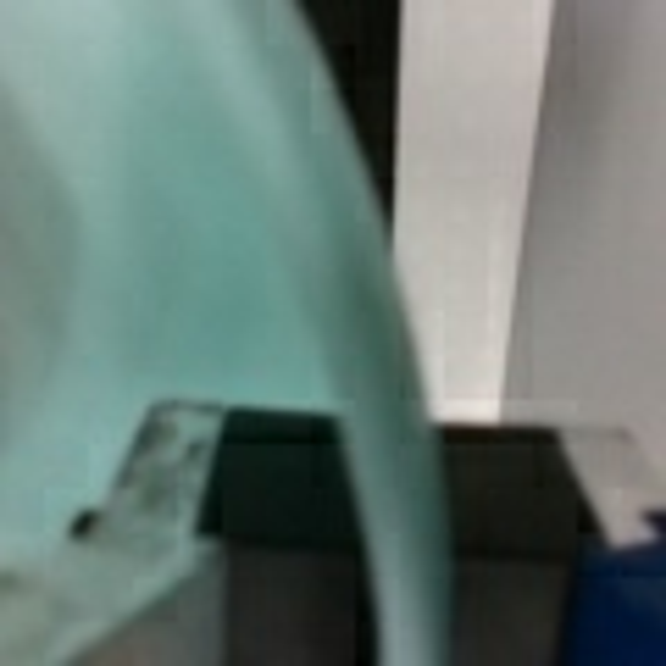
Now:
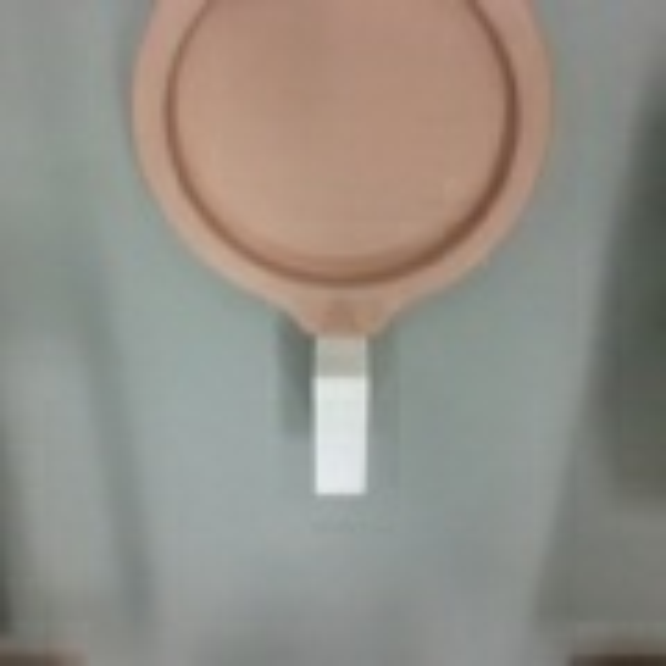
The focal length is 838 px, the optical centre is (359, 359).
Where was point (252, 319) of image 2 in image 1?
out of view
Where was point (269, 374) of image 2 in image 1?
out of view
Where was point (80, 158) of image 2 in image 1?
out of view
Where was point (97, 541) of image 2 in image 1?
out of view
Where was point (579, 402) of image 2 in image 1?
out of view
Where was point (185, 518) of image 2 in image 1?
out of view
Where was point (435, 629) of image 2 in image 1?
out of view
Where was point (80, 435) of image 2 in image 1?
out of view
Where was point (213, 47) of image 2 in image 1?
out of view
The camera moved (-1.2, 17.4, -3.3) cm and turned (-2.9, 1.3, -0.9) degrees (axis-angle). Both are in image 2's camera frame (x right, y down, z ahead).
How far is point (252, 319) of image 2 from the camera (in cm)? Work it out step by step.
Same point in image 1: out of view, so can't triangulate
Depth by eye ≈ 32.7 cm
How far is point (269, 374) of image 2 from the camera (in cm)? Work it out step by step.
Same point in image 1: out of view, so can't triangulate
Depth by eye ≈ 34.2 cm
